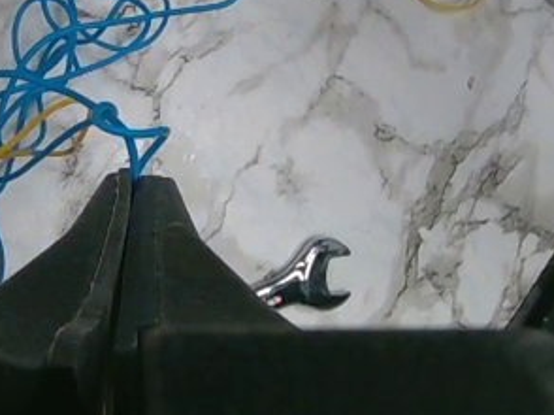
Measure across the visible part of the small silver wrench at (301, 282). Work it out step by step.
Real size ≈ 2.2 cm
Endpoints: (301, 248), (301, 304)
Size in the image = 304 − 248 = 56 px
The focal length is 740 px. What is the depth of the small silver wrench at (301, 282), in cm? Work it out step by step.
Depth = focal length × real size / size in the image = 740 × 2.2 / 56 = 29.1 cm
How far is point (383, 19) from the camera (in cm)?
34.2
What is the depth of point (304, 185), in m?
0.305
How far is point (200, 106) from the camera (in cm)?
28.3
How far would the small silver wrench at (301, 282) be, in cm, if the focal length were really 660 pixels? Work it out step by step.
Depth = focal length × real size / size in the image = 660 × 2.2 / 56 = 25.9 cm
